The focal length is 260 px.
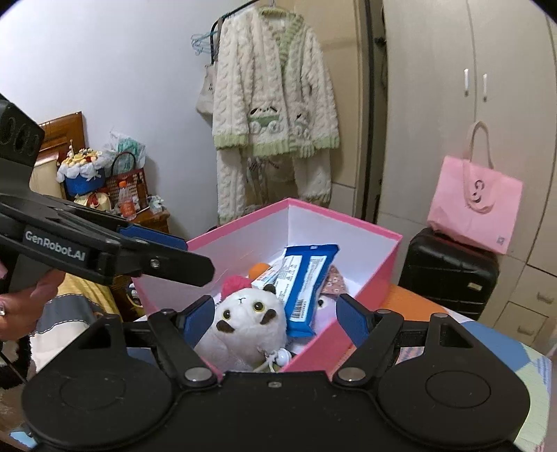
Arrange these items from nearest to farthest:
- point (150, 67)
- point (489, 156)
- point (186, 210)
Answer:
1. point (489, 156)
2. point (150, 67)
3. point (186, 210)

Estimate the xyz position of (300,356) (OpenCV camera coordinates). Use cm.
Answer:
(1.9, 8.3, 17.5)

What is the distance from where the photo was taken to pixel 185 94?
1.24 m

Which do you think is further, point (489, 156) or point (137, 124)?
point (137, 124)

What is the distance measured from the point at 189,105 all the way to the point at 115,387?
5.095ft

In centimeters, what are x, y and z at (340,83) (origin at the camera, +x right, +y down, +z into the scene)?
(30.5, -73.3, 101.4)

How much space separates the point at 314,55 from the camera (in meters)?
0.89

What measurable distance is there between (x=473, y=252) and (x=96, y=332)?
953 millimetres

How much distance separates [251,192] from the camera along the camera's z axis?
1.55 meters

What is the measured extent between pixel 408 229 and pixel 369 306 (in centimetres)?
81.8

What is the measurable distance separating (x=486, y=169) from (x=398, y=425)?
94.4 cm

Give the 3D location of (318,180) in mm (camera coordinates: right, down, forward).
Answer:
(216, -303, 1245)

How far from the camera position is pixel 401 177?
0.92 metres

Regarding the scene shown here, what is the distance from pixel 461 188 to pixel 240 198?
0.85 metres

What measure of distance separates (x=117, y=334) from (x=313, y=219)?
1.231 feet

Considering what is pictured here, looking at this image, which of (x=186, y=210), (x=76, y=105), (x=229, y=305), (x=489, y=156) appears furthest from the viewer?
(x=186, y=210)

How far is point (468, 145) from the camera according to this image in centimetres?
67.9

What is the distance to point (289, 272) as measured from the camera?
1.113ft

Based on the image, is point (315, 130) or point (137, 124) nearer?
point (315, 130)

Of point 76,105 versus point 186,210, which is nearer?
point 76,105

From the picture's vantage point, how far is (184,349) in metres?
0.07

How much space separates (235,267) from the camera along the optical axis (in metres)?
0.40

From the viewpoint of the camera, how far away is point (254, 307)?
0.25 metres
